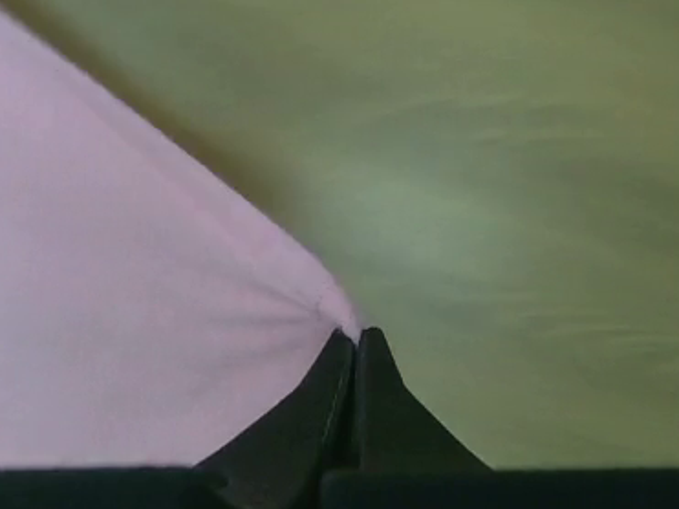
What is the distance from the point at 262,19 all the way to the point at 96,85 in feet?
0.208

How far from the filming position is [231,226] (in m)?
0.266

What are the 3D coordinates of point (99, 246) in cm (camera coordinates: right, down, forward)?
(-8.5, -0.3, 26.2)

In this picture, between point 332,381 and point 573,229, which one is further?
point 573,229

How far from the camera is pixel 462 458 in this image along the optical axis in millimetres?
82

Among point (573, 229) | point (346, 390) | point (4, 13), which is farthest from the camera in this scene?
point (573, 229)

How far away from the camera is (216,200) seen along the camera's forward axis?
266mm

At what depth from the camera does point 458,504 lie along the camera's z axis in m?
0.033

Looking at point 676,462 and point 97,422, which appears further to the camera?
point 676,462

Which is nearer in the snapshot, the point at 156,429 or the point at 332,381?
the point at 332,381

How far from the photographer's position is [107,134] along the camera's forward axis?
260mm

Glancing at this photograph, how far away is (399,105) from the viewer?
0.271 metres

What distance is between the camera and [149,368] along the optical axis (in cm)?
26.8

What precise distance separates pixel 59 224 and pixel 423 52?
0.146 meters

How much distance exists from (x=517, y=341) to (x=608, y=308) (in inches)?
1.59

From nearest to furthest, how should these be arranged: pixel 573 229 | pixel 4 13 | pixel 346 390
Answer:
pixel 346 390
pixel 4 13
pixel 573 229

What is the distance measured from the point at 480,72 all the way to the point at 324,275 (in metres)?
0.097

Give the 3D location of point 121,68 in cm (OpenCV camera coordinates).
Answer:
(-7.7, -6.6, 26.1)

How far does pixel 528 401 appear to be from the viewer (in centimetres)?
28.6

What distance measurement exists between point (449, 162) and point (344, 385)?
17.8cm

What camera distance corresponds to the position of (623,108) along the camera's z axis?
280 mm

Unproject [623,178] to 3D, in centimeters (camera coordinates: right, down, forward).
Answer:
(11.3, -3.0, 28.2)

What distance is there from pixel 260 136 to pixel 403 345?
0.313 feet
